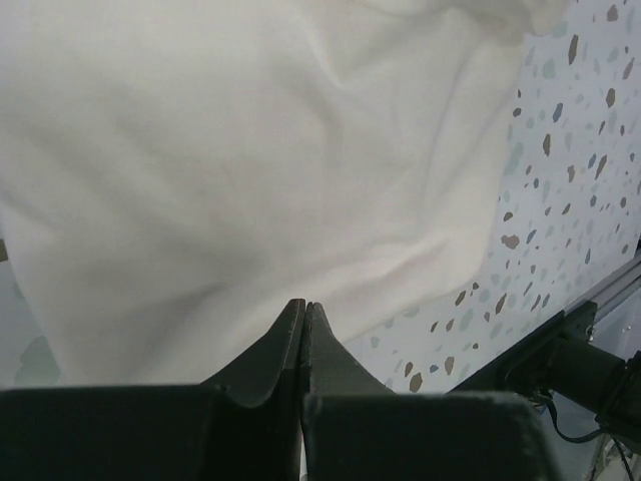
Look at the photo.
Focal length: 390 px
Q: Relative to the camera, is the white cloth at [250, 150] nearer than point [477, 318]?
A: yes
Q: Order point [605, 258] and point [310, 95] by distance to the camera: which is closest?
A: point [310, 95]
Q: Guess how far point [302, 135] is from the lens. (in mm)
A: approximately 153 millimetres
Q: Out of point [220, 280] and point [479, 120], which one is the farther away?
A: point [479, 120]
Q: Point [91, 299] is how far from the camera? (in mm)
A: approximately 134 millimetres
